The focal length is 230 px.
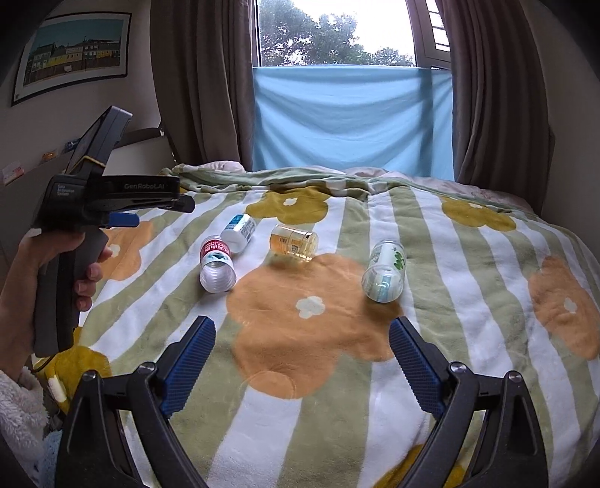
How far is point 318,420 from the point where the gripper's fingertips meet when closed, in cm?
14.8

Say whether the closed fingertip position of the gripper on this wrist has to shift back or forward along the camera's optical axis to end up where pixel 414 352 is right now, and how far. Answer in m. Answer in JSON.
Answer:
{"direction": "back", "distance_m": 0.044}

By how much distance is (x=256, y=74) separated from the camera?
941mm

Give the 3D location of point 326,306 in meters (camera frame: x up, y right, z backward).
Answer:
(-0.074, 0.040, -0.337)

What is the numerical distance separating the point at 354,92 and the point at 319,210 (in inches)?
31.12

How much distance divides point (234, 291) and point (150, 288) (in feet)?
0.64

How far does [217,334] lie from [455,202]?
0.67m

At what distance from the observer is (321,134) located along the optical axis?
1072mm

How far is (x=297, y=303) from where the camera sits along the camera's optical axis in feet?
1.15

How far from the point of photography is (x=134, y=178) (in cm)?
13.9

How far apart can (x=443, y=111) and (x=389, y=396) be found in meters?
1.25

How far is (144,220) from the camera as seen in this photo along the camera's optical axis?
581 millimetres

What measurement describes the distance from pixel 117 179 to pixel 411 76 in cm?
127.6

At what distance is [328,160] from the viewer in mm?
1137

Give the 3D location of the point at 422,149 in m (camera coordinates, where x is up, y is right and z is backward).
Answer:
(0.556, 0.637, -0.986)

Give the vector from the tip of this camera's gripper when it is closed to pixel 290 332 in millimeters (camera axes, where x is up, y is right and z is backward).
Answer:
(-66, -14, -172)

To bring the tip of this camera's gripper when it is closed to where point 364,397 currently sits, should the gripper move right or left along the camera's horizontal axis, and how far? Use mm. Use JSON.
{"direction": "right", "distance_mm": 70}

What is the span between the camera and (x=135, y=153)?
0.84m

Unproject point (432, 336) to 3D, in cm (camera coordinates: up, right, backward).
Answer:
(-10.6, 17.6, -25.5)

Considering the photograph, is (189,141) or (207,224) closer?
(207,224)

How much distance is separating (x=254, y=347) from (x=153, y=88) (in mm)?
1537

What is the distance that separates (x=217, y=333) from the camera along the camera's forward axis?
0.30 m

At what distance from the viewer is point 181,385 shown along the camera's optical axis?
73 millimetres

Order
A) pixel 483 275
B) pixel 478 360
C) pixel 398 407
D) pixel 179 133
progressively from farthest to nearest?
pixel 179 133
pixel 483 275
pixel 478 360
pixel 398 407

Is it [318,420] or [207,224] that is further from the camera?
[207,224]

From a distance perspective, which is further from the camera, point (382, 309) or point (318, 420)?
point (382, 309)

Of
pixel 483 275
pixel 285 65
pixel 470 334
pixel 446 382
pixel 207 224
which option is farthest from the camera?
pixel 285 65
